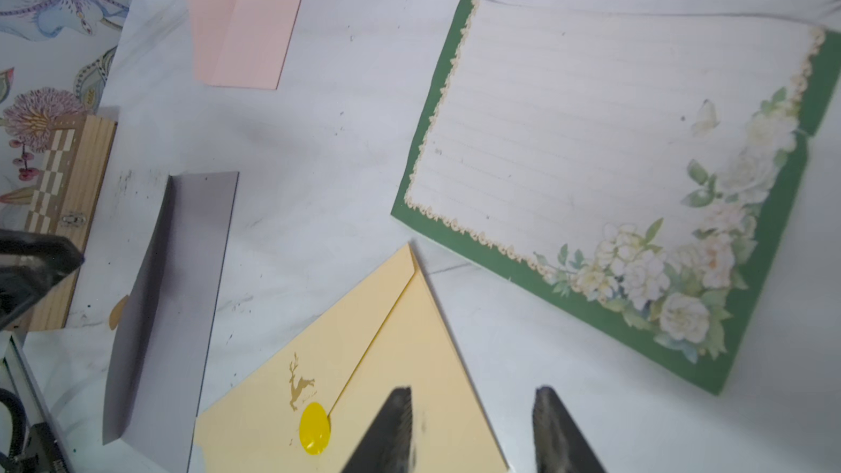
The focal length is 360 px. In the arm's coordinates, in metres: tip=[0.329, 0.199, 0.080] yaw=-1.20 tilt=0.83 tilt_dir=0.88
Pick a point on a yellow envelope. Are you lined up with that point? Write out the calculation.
Yellow envelope: pixel (376, 345)
Where the gripper would land if lowered straight down: (548, 368)
Gap right in the image ≈ -0.097 m
Gap up in the image ≈ 0.004 m
Image right, in the arm's axes = (cos(yaw), sin(yaw)) = (cos(-1.20), sin(-1.20)) = (0.362, -0.932)
Image up, in the arm's axes = (-sin(yaw), cos(yaw)) = (0.932, 0.362)
Move = gap right · image right + gap up · image up = -0.097 · (0.362, -0.932) + 0.004 · (0.932, 0.362) = (-0.031, 0.092) m
Target = tip + move = (0.329, 0.199) + (-0.031, 0.092) = (0.298, 0.291) m
Length of the move = √((-0.031)² + 0.092²) = 0.097 m
Lined up (within 0.02 m)? 0.097 ≥ 0.02, so no
